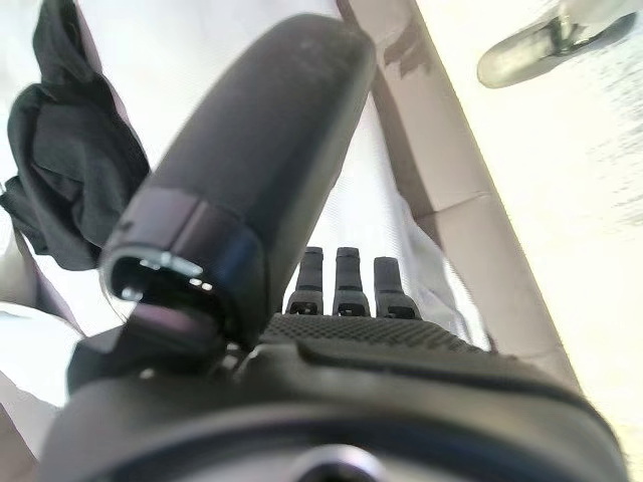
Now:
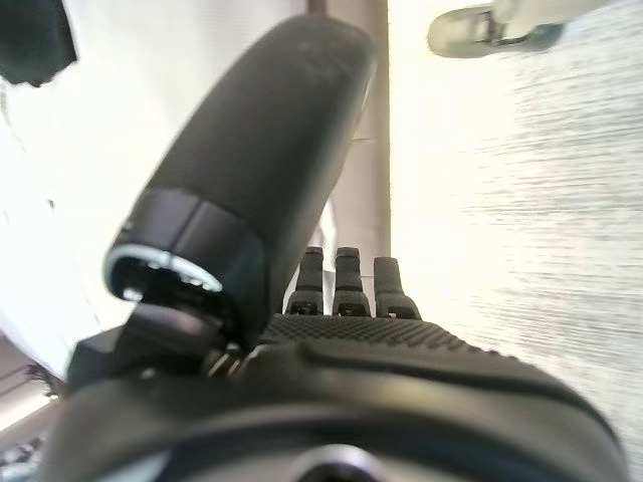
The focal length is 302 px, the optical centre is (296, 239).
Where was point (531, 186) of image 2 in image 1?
out of view
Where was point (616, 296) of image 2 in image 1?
out of view
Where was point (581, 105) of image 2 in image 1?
out of view
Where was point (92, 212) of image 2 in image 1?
hidden
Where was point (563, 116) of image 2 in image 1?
out of view
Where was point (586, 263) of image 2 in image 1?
out of view
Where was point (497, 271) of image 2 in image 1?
out of view
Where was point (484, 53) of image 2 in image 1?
[555, 65]
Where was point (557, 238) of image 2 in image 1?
out of view
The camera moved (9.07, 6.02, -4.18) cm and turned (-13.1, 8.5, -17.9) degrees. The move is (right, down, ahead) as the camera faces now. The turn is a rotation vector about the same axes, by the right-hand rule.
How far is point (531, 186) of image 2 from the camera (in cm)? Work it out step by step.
In image 1: out of view, so can't triangulate
Depth ≈ 49.4 cm
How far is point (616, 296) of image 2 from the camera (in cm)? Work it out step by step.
In image 1: out of view, so can't triangulate
Depth ≈ 46.8 cm
